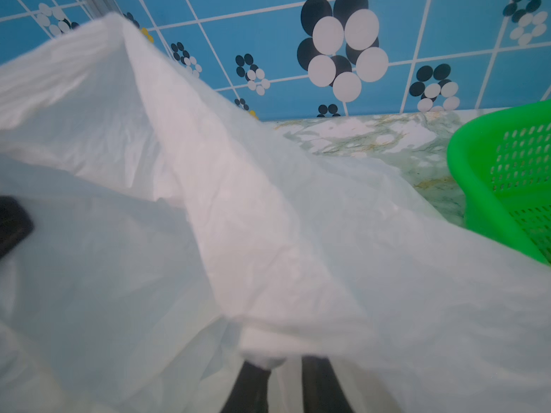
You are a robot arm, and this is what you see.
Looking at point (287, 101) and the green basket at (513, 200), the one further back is point (287, 101).
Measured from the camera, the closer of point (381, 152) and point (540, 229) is point (540, 229).
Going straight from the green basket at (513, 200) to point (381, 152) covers 16.8 centimetres.
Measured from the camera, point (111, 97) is 8.8 centimetres away.
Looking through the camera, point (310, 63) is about 44.6 centimetres away.
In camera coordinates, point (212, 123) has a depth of 7.8 centimetres.
